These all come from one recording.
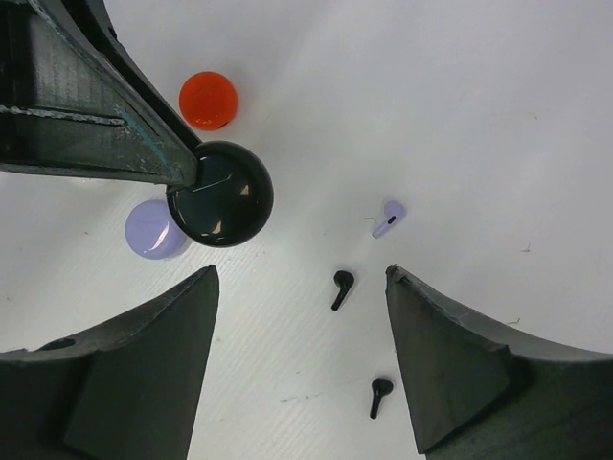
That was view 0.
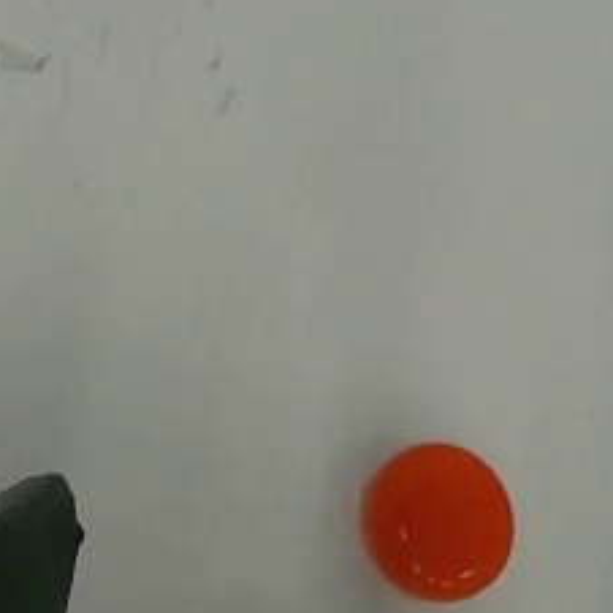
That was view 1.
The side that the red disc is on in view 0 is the left.
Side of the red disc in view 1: right.
